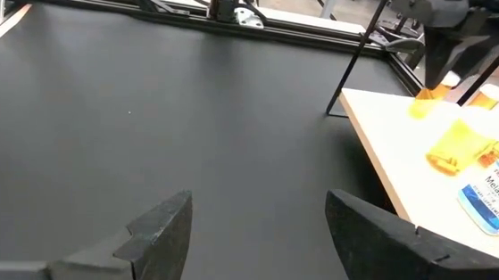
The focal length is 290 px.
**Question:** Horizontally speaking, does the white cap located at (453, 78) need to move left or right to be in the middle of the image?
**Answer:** Left

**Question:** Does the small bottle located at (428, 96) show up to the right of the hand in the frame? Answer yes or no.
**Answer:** Yes

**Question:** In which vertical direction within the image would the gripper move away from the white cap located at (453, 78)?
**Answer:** Down

